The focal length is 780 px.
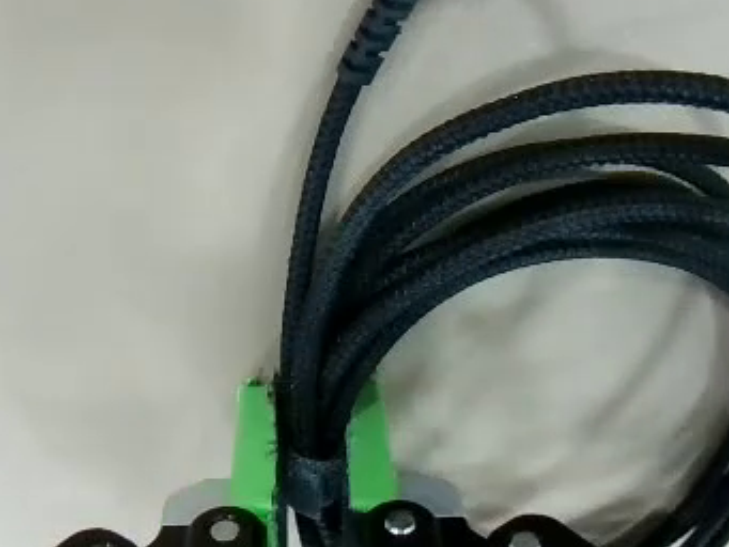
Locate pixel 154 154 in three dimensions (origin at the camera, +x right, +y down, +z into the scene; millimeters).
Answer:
(-37, -21, 134)

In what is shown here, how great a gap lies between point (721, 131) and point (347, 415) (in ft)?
0.298

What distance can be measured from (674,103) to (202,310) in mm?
95

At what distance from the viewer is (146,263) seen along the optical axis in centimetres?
14.3

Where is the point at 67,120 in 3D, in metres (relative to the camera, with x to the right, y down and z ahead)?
(-0.053, -0.027, 0.130)

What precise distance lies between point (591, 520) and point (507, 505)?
0.94 inches

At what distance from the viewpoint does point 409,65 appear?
13.1 centimetres

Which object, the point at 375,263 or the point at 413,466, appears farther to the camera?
the point at 413,466

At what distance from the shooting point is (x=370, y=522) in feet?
0.356

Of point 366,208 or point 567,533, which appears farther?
point 366,208

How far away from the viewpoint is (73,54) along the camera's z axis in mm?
125

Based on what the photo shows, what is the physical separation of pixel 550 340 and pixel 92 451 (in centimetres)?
10.1

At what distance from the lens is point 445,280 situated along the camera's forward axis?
13.4 centimetres

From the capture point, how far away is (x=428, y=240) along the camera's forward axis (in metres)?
0.139

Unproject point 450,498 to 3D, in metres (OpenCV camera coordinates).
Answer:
(0.014, 0.036, 0.119)

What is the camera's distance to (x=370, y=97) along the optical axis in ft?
0.437

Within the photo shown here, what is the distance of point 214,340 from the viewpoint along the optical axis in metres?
0.151

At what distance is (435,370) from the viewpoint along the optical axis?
0.158m

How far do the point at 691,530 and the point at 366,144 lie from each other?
130mm

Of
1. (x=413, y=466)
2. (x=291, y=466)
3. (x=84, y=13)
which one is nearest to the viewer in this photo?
(x=84, y=13)

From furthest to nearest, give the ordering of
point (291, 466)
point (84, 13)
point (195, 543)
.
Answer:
point (291, 466) > point (84, 13) > point (195, 543)

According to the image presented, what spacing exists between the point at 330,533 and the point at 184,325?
0.168ft
